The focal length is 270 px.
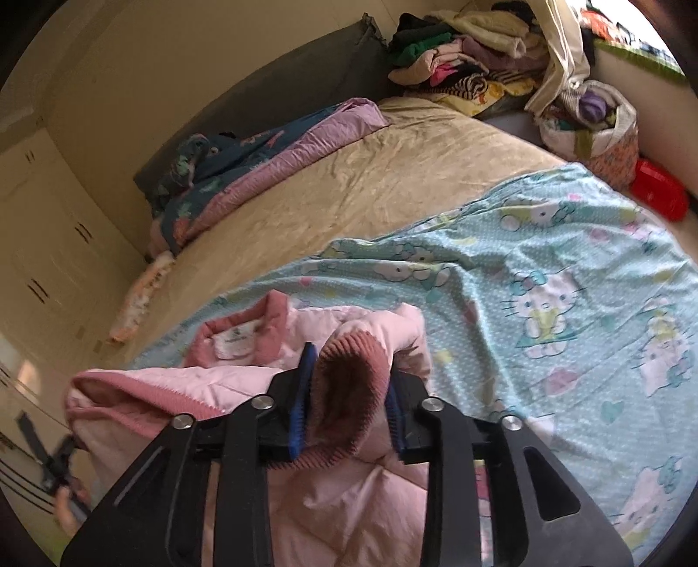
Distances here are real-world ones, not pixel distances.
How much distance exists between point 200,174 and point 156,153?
988mm

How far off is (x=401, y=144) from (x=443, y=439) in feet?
2.69

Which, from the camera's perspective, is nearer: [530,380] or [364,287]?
[530,380]

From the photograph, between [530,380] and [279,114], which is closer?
[530,380]

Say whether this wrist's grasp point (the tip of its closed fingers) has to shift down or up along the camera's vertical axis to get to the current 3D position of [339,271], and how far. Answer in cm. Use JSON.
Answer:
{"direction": "up", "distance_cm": 6.1}

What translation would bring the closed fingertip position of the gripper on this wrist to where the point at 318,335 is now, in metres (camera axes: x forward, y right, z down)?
(0.198, -0.037, 0.024)

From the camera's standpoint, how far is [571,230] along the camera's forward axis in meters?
0.26

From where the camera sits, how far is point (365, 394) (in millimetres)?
77

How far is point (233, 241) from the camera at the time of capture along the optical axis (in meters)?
0.82

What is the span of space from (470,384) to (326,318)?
7.62 inches

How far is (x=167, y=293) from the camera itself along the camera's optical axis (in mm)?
877

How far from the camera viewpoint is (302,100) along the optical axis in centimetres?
139.7

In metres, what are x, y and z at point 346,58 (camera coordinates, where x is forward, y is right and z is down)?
(1.240, -0.004, -1.440)

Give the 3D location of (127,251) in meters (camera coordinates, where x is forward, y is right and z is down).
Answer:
(2.095, -2.315, -0.360)

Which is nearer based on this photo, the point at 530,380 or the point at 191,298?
the point at 530,380

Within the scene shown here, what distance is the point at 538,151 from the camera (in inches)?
16.39

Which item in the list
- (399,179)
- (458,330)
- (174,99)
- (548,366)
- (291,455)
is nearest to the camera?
(291,455)

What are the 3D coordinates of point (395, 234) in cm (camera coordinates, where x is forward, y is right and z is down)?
(43.4, 8.0, -8.5)

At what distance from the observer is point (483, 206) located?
378 millimetres

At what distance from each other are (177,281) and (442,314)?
0.97m

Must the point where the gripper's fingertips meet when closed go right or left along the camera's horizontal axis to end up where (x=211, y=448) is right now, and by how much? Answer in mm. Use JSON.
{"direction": "left", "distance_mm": 39}

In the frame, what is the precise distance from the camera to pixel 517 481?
39 millimetres

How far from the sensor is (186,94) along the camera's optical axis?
4.487 feet

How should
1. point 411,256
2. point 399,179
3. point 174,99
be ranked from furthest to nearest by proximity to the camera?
point 174,99, point 399,179, point 411,256

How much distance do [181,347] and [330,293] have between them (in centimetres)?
39.4

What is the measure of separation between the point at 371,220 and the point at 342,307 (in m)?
0.23

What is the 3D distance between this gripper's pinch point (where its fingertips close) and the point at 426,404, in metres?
0.06
